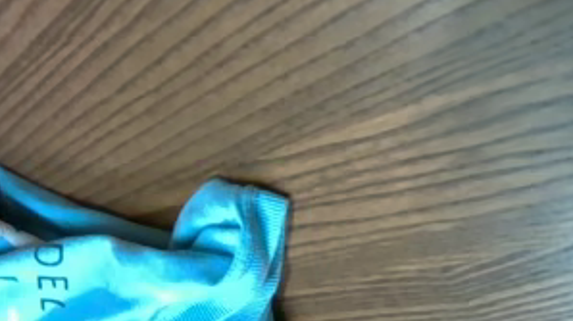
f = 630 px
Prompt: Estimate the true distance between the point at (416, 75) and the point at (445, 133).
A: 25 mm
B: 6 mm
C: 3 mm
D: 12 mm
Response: A: 25 mm

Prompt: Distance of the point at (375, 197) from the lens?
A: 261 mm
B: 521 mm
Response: A: 261 mm

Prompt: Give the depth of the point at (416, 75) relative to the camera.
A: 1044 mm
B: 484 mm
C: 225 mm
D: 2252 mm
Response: C: 225 mm

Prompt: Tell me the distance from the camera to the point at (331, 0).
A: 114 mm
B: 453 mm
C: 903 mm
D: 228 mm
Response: D: 228 mm

